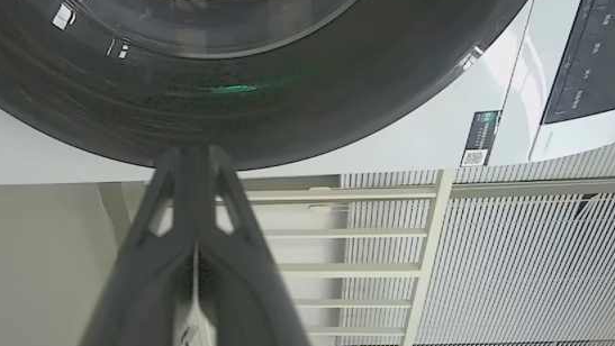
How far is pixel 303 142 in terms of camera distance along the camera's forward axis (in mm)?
446

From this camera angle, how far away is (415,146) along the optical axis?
534 millimetres

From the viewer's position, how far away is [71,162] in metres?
0.503

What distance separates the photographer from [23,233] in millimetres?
1078

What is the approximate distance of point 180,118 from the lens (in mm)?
431

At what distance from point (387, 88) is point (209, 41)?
0.141 m

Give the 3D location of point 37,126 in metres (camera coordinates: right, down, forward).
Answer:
(-0.217, -0.034, 0.413)

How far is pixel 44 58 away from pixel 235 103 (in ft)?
0.508

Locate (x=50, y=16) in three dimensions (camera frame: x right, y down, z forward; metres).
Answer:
(-0.195, -0.117, 0.379)

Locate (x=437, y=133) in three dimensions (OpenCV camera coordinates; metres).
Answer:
(0.115, -0.038, 0.526)

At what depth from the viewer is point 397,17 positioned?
0.405m

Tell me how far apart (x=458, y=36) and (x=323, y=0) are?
0.320 ft

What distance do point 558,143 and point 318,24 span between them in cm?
27.8

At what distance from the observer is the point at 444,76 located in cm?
42.1

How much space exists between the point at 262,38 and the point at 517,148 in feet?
0.899

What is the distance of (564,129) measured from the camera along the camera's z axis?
0.552 m

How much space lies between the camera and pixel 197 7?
42.3 centimetres
